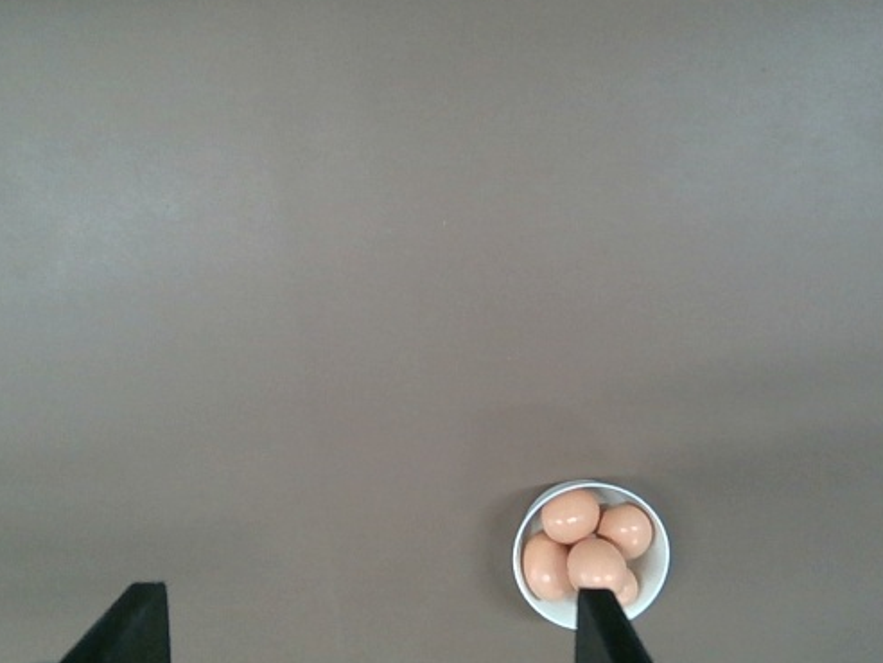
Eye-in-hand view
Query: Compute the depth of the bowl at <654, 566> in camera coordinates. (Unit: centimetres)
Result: 53.7 cm.
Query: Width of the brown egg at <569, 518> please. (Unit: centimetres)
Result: 4.7 cm.
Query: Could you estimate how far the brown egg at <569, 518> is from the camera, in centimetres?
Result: 52.1 cm.
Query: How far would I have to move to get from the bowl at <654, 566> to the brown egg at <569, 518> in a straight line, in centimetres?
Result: 8.2 cm.
